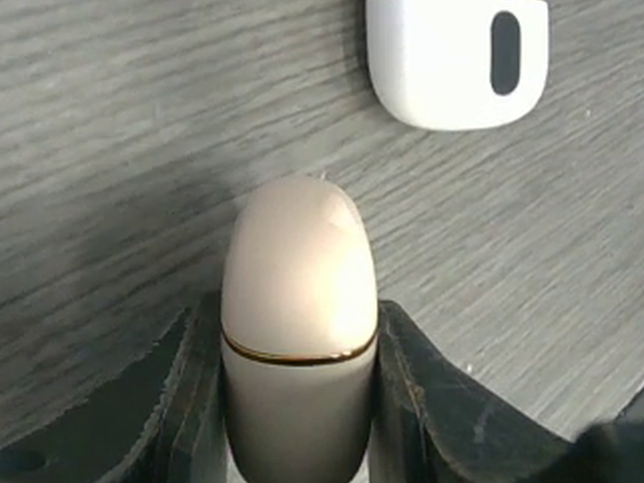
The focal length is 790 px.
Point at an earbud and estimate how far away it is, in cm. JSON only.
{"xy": [297, 311], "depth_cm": 10.7}
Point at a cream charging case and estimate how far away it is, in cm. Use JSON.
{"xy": [458, 5], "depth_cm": 16.4}
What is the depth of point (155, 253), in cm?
14.4
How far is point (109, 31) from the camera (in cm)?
13.5
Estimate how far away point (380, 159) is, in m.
0.183
